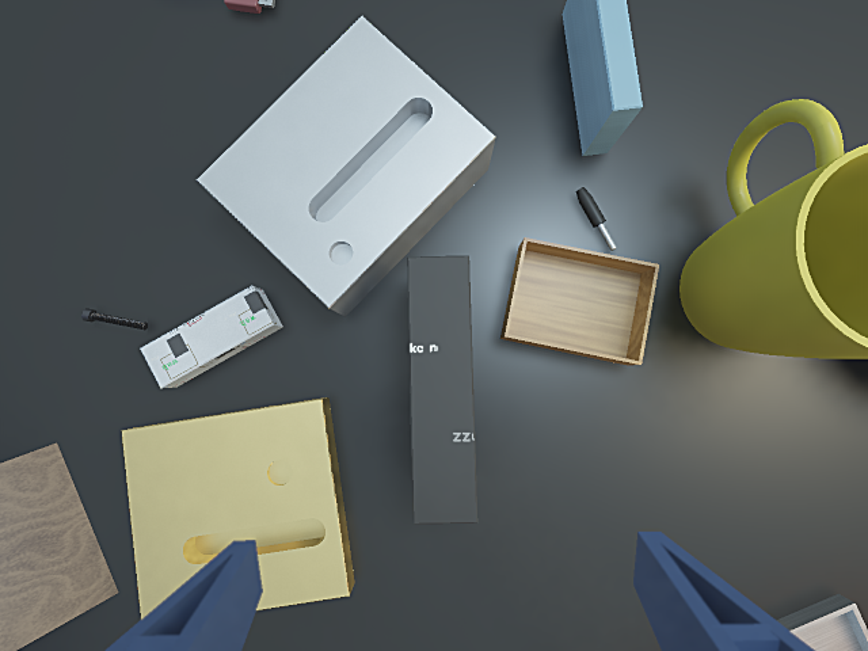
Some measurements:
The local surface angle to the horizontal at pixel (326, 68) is 0°.
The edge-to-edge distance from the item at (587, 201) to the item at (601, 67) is 22 mm.
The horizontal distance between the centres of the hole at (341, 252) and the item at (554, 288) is 137 mm.
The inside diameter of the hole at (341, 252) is 13 mm.
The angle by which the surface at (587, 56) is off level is 90°.
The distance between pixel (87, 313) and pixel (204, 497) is 134 mm.
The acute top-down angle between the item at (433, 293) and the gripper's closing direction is 90°.
